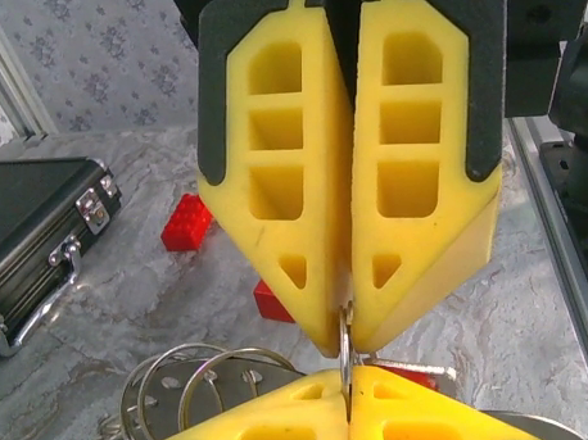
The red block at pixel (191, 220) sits 16.1 inches from the gripper's fingertips.
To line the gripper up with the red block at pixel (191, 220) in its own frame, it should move 5.7 inches left and 5.6 inches down.
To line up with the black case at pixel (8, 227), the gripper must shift left.
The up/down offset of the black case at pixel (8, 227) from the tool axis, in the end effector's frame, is 5.0 inches down.
